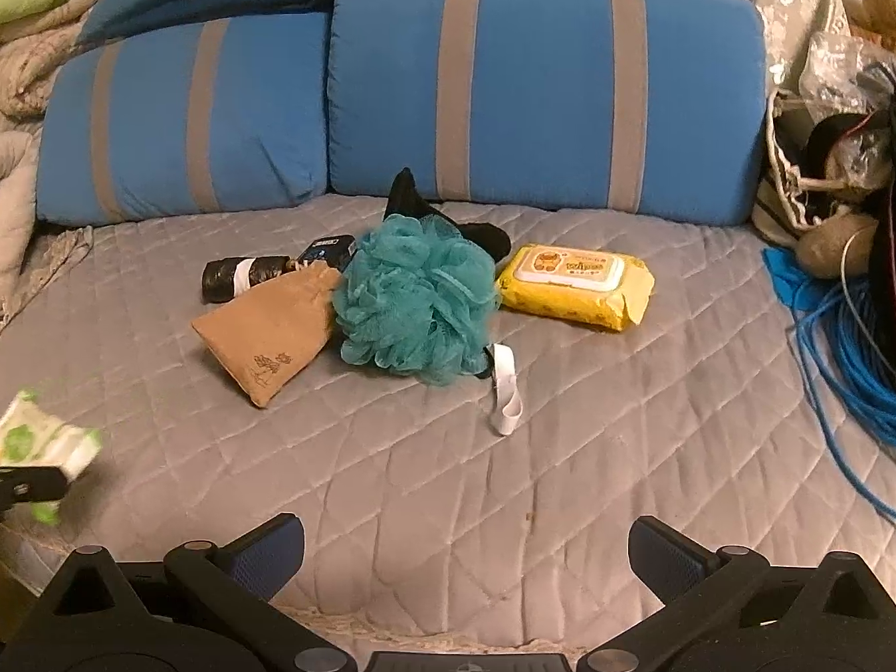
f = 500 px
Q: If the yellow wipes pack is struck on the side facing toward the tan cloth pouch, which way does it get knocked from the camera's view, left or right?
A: right
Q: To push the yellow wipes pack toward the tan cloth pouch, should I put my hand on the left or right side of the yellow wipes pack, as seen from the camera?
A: right
